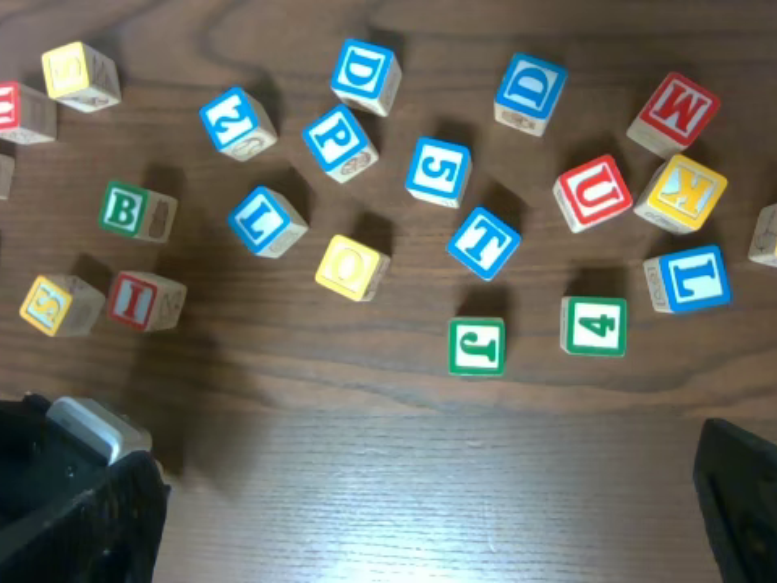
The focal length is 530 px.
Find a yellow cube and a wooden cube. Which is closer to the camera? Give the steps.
Yellow cube: pixel (677, 203), depth ≈ 27.1 cm
Wooden cube: pixel (83, 86), depth ≈ 32.6 cm
Compare the depths: 27.1 < 32.6
Answer: yellow cube
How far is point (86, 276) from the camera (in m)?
0.359
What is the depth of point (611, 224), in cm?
30.4
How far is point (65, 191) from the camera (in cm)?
36.2
